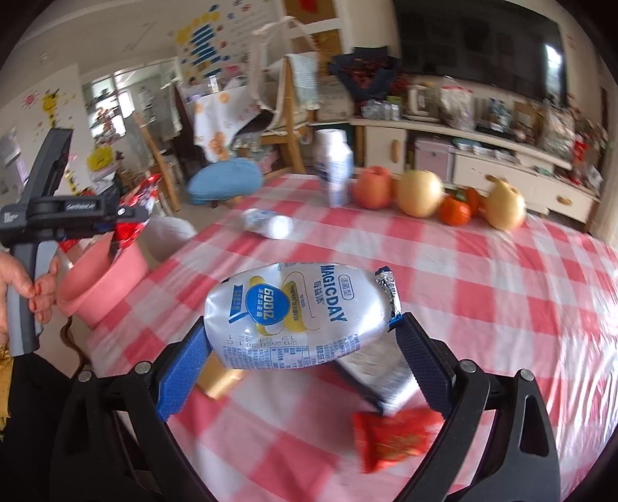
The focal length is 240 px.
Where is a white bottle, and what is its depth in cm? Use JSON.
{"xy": [334, 169], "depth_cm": 36.8}
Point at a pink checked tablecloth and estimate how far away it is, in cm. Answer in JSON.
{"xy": [483, 309], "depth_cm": 20.5}
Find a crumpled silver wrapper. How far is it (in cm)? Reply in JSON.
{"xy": [385, 371], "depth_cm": 15.0}
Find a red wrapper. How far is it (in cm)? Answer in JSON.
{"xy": [394, 436], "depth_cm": 12.0}
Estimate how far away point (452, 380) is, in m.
0.060
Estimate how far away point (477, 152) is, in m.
0.987
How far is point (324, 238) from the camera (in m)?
0.346
